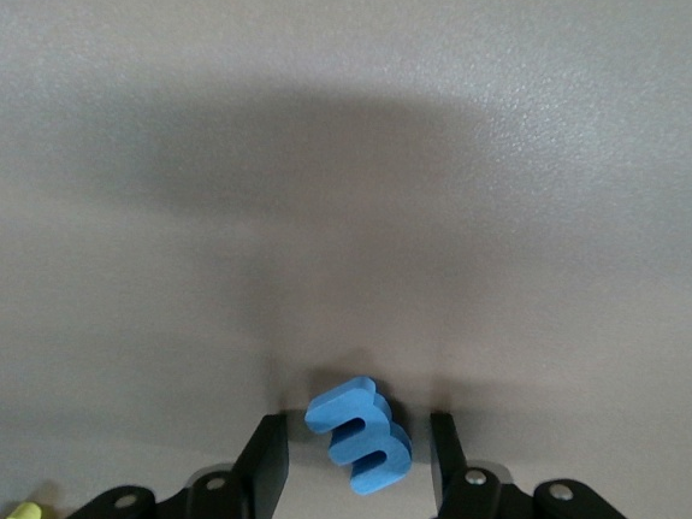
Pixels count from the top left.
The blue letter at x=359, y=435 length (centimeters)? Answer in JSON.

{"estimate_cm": 4}

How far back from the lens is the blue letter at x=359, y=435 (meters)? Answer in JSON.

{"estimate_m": 0.15}

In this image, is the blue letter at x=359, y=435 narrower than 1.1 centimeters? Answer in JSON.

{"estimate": false}

